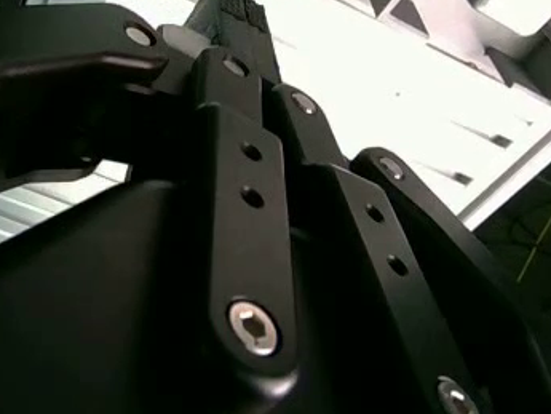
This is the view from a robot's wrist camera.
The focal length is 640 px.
Point (398, 98) is how far from point (222, 203)? I need it in centimeters. Round it. -> ~36 cm
Point (441, 42) is how far from point (511, 200)? I need it in centimeters. Round it. -> ~135 cm
Point (411, 317) is how far from point (403, 274)? I need it in centimeters. Round it. -> ~1 cm
